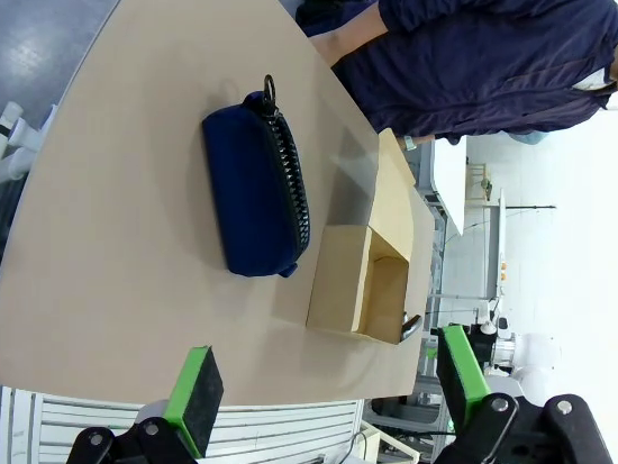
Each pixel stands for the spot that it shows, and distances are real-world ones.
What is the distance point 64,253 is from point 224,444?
1.715 feet

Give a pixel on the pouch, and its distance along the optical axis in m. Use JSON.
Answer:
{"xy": [255, 190], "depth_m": 0.462}

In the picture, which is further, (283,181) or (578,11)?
(578,11)

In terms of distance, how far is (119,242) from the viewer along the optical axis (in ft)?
1.233

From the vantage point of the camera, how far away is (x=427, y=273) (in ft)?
4.150

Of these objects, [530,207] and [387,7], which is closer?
[387,7]

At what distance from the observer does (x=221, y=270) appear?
1.644 ft

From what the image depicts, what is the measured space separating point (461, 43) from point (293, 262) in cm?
58.9

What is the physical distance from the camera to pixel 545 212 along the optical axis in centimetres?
402.6

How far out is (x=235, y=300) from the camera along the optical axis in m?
0.523

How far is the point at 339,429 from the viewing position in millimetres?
1061

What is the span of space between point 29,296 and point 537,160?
504.3cm

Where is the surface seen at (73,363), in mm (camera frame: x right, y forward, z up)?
(-223, 325, -124)

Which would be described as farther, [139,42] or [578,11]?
[578,11]

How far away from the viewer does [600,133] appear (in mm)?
3884

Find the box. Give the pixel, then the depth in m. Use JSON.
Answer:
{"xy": [360, 281], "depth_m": 0.648}

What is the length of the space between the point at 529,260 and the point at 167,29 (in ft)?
14.503

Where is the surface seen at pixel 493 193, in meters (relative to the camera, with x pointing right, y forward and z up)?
(2.194, 4.475, 0.454)

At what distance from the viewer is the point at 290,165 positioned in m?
0.447
